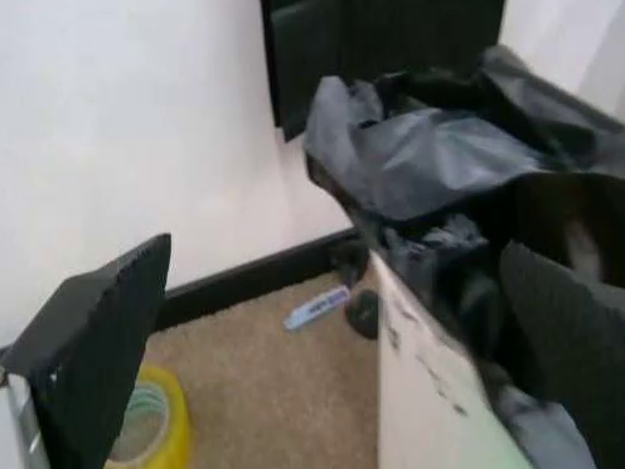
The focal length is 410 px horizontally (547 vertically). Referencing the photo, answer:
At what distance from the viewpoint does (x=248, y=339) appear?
58.2 cm

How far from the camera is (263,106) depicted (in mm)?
511

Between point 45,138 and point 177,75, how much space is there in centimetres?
14.9

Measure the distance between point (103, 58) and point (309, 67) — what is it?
0.729ft

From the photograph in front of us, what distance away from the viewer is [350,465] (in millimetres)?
472

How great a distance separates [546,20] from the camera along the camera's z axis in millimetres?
617

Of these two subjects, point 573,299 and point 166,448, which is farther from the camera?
point 166,448

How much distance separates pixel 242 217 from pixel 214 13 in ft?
0.665

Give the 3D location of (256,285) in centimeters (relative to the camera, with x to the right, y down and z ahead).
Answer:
(-8.4, 5.8, 61.9)

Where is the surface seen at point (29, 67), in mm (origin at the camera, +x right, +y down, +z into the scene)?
(-283, -125, 399)

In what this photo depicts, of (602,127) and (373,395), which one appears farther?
(373,395)

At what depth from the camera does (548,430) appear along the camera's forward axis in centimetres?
16.9

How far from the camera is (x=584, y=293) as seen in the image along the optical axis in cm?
9.3

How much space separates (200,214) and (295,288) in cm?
18.0

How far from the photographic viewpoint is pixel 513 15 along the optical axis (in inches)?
23.32

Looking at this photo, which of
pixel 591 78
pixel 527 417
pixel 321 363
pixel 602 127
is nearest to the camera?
pixel 527 417

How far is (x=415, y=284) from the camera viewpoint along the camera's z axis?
23.7cm

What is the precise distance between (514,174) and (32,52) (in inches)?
17.21

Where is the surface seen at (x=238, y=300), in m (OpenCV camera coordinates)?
(-0.111, 0.076, 0.616)

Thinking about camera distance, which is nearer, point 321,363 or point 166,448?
point 166,448

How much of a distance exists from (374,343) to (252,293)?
0.625ft

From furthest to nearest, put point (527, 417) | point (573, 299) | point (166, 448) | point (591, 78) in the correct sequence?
point (591, 78) → point (166, 448) → point (527, 417) → point (573, 299)

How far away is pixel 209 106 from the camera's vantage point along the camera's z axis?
485 millimetres
